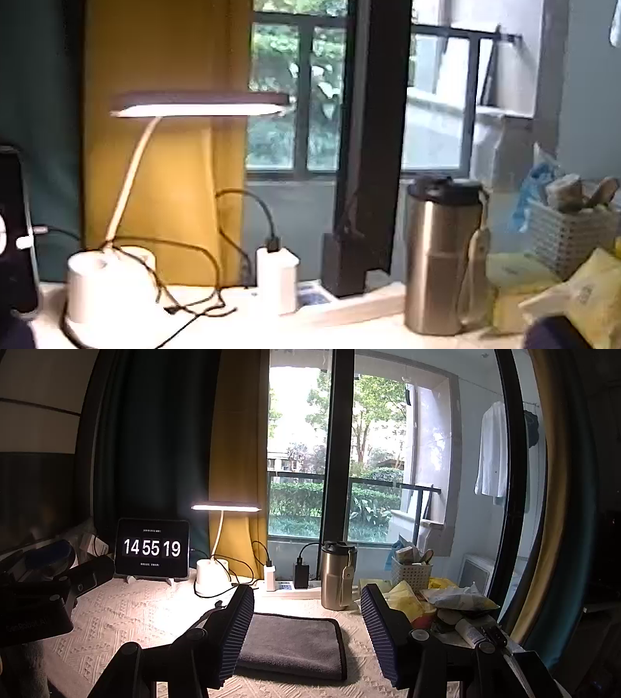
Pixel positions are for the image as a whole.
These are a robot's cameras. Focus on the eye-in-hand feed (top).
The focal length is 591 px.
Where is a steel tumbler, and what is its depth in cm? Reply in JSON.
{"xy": [442, 255], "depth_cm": 56.9}
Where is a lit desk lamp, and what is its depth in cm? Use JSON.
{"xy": [126, 275], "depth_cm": 56.4}
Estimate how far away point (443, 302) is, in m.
0.579
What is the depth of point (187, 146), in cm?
58.4
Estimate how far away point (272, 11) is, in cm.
215.5
